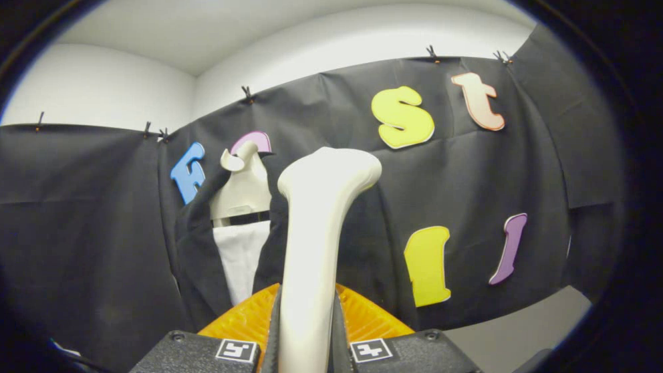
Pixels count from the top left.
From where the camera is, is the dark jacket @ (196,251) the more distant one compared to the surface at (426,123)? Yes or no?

No

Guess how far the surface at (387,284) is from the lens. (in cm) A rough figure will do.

~24 cm

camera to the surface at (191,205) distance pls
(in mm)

~304 mm

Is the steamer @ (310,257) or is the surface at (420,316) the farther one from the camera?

The surface at (420,316)

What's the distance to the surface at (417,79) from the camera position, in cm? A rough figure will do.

~65 cm

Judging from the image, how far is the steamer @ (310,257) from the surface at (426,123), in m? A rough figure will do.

~0.66 m

